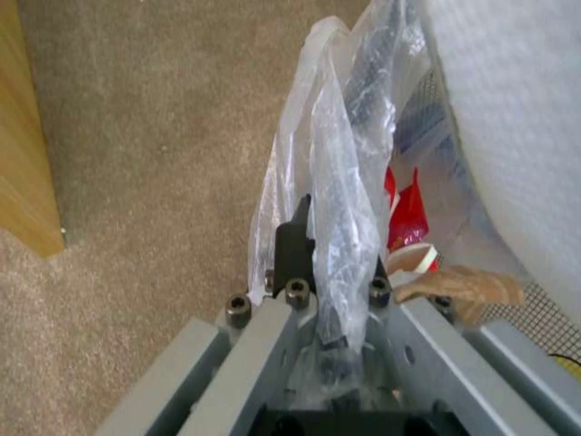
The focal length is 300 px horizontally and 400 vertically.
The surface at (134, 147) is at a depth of 415 mm.
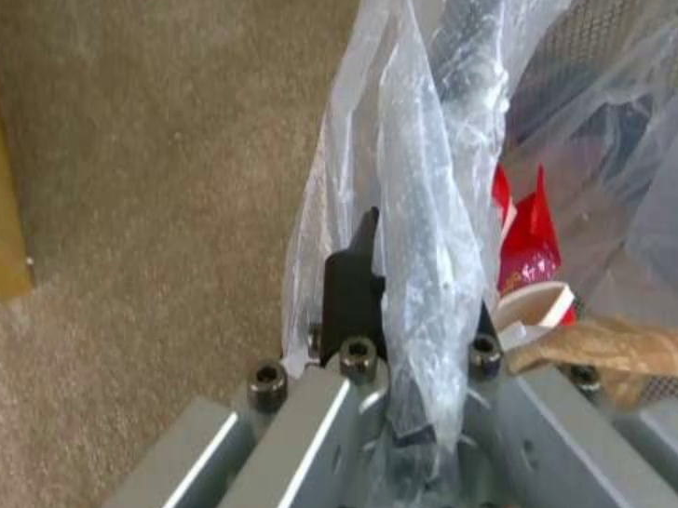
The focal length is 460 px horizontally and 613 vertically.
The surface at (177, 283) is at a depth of 391 mm.
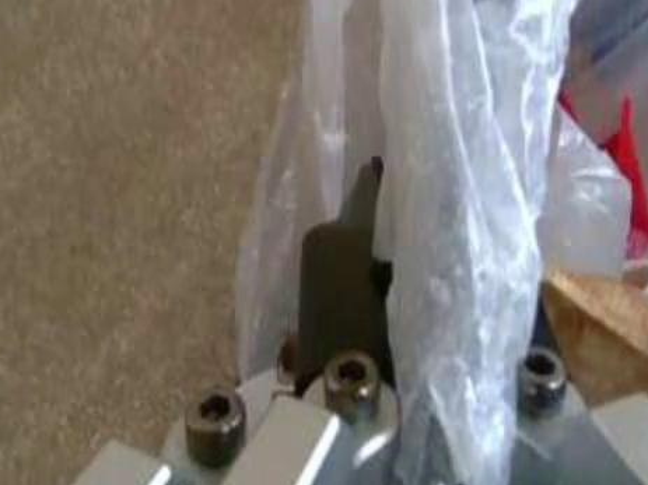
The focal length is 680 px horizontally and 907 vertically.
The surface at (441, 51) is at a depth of 112 mm.
